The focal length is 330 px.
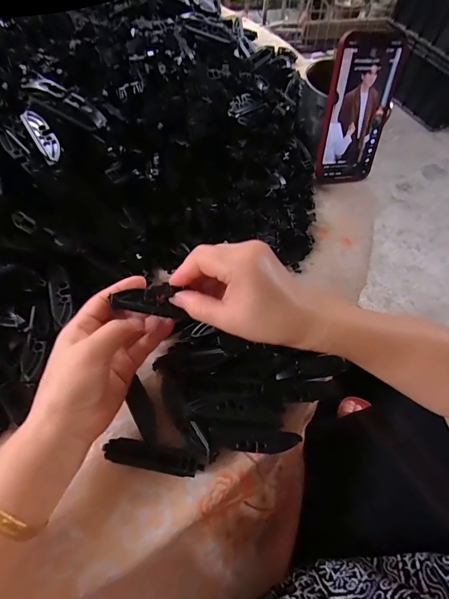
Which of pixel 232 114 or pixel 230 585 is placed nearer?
pixel 230 585

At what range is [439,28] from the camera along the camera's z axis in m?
1.158

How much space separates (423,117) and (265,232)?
144.9 cm

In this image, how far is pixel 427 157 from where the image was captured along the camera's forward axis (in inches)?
55.67

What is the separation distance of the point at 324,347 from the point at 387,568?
211mm

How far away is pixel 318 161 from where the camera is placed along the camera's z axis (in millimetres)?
429

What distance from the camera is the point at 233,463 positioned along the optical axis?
28.6 centimetres

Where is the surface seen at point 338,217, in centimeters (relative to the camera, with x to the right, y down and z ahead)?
(14.4, -10.4, 42.0)

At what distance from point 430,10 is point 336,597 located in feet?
5.433

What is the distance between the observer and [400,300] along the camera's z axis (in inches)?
48.01

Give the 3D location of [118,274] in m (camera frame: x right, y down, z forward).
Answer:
(-0.111, -0.026, 0.348)

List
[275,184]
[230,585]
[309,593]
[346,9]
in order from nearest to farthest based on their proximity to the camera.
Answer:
[309,593]
[230,585]
[275,184]
[346,9]

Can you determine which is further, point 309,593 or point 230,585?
point 230,585

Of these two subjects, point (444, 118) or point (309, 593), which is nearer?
point (309, 593)

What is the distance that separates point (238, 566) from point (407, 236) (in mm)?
1302

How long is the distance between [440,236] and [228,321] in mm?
1345

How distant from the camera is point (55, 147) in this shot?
11.60 inches

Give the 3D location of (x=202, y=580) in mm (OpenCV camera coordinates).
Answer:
(-20, 253, 298)

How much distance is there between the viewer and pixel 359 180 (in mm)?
448

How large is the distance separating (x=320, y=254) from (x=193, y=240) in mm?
153

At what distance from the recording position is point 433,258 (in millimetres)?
1268

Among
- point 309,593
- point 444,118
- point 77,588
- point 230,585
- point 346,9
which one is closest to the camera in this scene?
point 77,588

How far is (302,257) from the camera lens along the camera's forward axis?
39.0 cm
